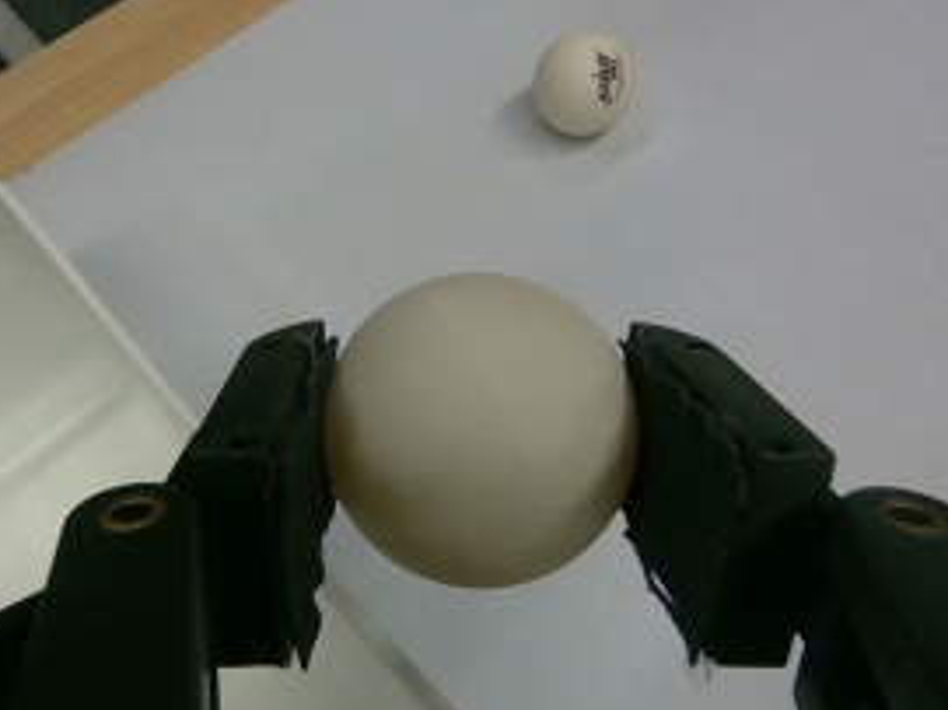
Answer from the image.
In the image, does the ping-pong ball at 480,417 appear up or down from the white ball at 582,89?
Down
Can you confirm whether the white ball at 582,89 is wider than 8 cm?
No
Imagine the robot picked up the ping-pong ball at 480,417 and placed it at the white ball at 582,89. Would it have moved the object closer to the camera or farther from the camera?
Farther
